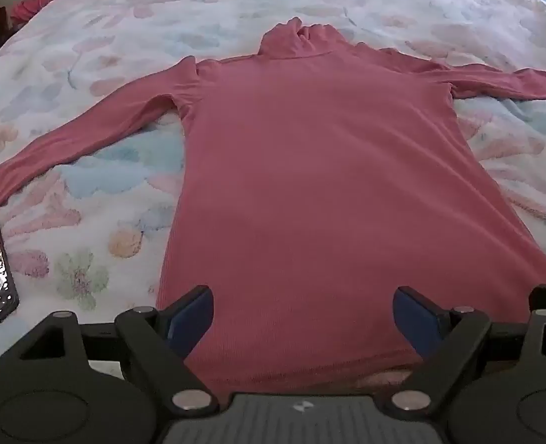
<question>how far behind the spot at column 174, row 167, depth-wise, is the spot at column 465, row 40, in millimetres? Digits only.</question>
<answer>162</answer>
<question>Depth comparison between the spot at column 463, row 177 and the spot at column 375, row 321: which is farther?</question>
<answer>spot at column 463, row 177</answer>
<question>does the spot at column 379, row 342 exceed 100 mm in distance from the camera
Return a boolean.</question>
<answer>true</answer>
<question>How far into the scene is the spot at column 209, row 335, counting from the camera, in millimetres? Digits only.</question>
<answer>297</answer>
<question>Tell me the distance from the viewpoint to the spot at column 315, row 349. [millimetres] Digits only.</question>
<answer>286</answer>
